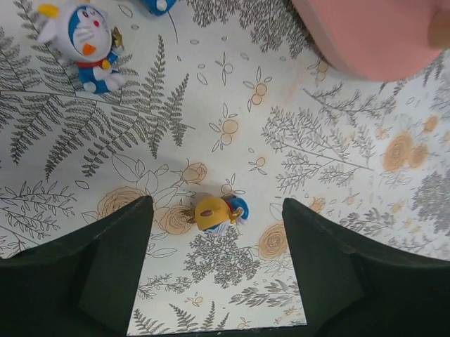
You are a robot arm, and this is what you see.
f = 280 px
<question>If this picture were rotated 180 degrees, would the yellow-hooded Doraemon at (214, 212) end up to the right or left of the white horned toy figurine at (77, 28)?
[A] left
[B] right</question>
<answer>A</answer>
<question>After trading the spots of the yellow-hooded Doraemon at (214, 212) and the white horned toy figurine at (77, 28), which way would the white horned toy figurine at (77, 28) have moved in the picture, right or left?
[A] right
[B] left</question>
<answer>A</answer>
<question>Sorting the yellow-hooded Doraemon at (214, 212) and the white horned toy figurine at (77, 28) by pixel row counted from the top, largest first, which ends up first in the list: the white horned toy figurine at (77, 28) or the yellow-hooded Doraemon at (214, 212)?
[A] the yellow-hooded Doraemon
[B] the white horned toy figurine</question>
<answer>A</answer>
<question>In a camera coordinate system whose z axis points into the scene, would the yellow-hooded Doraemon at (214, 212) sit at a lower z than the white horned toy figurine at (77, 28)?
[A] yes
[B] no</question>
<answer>B</answer>
